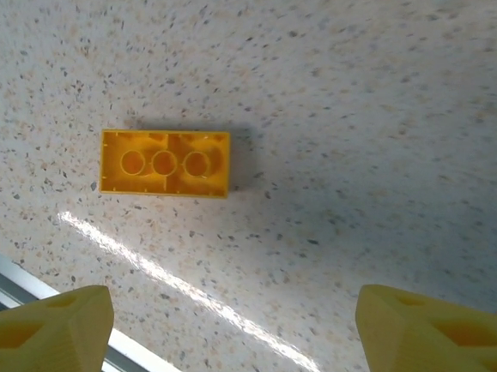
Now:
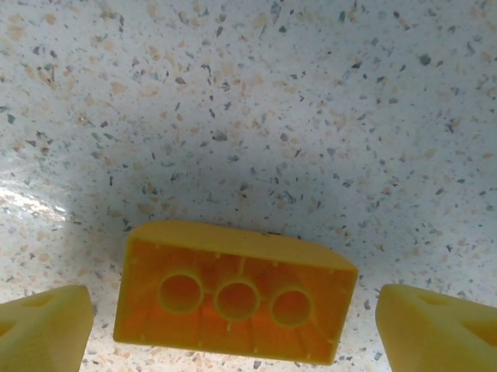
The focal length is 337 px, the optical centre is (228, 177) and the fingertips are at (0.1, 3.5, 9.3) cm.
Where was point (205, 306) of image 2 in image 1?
[149, 167]
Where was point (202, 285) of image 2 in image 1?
[143, 156]
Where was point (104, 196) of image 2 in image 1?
[106, 116]
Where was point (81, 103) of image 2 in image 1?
[99, 65]
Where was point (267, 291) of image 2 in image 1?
[180, 156]
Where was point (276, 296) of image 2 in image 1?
[186, 157]
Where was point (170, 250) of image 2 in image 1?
[124, 137]
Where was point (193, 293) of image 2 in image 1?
[139, 162]
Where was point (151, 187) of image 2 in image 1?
[132, 110]
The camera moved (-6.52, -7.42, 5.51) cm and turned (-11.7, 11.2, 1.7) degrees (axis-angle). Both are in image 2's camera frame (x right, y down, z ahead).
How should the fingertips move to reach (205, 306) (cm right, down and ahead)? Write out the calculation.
Same point in image 1: (149, 167)
Lens distortion: small
Corrected for the turn = (149, 167) rotated by (11.7, -11.2, -1.7) degrees = (70, 97)
Parallax in y = 97 - 306 = -209 px
Pixels from centre = 97 - 177 = -80 px
Depth = (focal length * move down - pixels from centre * move ahead) / parallax = (337 * (-7.42) - (-80) * 5.51) / (-209) = (-2500.54 - (-440.8)) / (-209) = -2059.74 / (-209) = 9.9 cm
Right of the camera = (x - centre x) * depth / focal length = (205 - 228) * 9.9 / 337 = -0.7 cm
Down from the camera = (y - centre y) * depth / focal length = (306 - 177) * 9.9 / 337 = 3.8 cm
From the fingertips = (right, down, depth) - fingertips = (-0.7, 3.8, 9.9) - (0.1, 3.5, 9.3) = (-0.8, 0.3, 0.6) cm
Between the fingers? yes
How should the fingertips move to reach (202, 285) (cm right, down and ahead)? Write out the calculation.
Same point in image 1: (143, 156)
Lens distortion: small
Corrected for the turn = (143, 156) rotated by (11.7, -11.2, -1.7) degrees = (62, 84)
Parallax in y = 84 - 285 = -201 px
Pixels from centre = 84 - 177 = -93 px
Depth = (focal length * move down - pixels from centre * move ahead) / parallax = (337 * (-7.42) - (-93) * 5.51) / (-201) = (-2500.54 - (-512.43)) / (-201) = -1988.11 / (-201) = 9.9 cm
Right of the camera = (x - centre x) * depth / focal length = (202 - 228) * 9.9 / 337 = -0.8 cm
Down from the camera = (y - centre y) * depth / focal length = (285 - 177) * 9.9 / 337 = 3.2 cm
From the fingertips = (right, down, depth) - fingertips = (-0.8, 3.2, 9.9) - (0.1, 3.5, 9.3) = (-0.9, -0.3, 0.6) cm
Between the fingers? maybe
